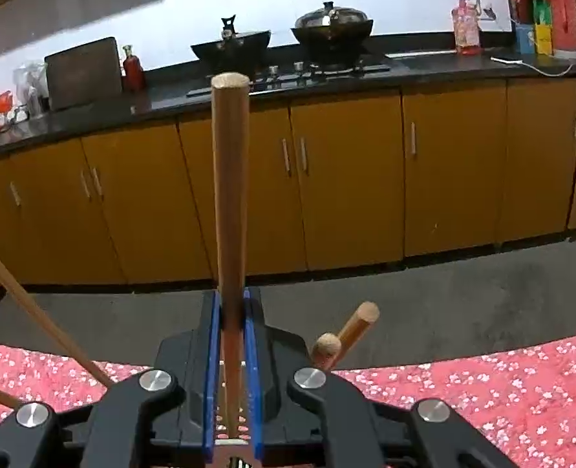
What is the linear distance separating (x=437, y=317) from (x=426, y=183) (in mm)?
476

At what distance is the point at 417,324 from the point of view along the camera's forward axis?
4.293 feet

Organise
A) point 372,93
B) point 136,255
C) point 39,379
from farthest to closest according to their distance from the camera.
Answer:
1. point 136,255
2. point 372,93
3. point 39,379

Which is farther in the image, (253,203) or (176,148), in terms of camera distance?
(253,203)

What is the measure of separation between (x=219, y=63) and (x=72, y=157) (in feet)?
2.200

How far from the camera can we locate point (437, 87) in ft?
3.993

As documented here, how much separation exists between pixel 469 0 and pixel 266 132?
1197 millimetres

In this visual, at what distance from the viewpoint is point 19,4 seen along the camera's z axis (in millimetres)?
1491

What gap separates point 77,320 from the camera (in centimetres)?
149.5

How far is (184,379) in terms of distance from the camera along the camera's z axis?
83 millimetres

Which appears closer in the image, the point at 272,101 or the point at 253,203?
the point at 272,101

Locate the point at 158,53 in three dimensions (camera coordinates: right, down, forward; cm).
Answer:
(-59.4, -85.1, 167.0)

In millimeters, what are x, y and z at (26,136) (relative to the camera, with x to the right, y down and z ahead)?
(-1037, -382, 1314)

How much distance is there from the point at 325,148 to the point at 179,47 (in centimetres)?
91.2

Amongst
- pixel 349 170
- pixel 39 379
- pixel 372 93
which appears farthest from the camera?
pixel 349 170

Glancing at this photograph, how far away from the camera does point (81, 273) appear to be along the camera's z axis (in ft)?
5.239

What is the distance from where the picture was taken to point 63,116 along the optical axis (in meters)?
1.536

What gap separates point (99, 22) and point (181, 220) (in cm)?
110.4

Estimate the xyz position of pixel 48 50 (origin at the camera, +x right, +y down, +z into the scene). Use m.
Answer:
(-1.217, -0.945, 1.629)

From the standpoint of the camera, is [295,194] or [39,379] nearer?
[39,379]

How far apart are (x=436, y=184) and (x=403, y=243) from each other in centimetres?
26.6

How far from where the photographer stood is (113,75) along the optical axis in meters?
1.668

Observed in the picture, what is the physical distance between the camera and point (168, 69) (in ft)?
5.592
